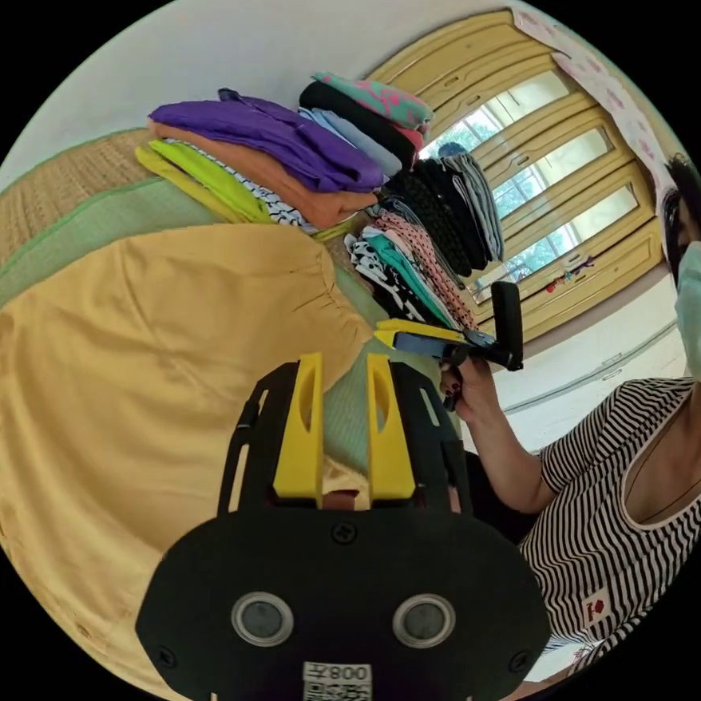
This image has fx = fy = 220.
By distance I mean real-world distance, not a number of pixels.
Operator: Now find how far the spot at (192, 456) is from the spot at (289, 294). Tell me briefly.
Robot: I get 8.5 inches.
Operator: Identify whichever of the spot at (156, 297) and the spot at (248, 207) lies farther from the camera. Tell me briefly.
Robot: The spot at (248, 207) is more distant.
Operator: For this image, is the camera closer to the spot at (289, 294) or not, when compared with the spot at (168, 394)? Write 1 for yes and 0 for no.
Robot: 0
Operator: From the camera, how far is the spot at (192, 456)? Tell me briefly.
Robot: The spot at (192, 456) sits about 5.6 inches away.
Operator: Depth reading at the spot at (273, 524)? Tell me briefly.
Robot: Depth: 1.8 inches.
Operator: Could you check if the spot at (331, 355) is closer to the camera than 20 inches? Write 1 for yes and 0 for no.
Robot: 1
